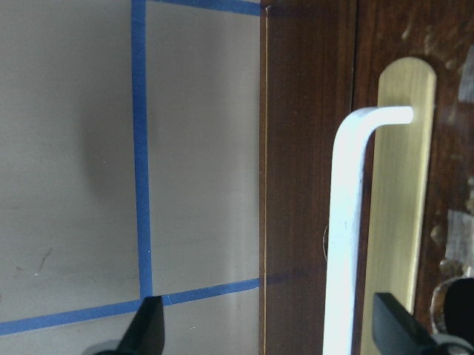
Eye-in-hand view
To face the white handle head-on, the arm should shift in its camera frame up.
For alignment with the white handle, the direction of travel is right.
